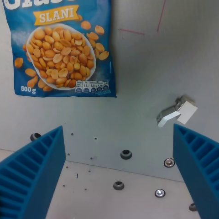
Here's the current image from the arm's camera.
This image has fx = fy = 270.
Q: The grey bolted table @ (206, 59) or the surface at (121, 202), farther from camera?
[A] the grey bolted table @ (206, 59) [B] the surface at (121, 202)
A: B
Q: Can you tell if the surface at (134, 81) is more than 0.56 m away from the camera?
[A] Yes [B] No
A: B
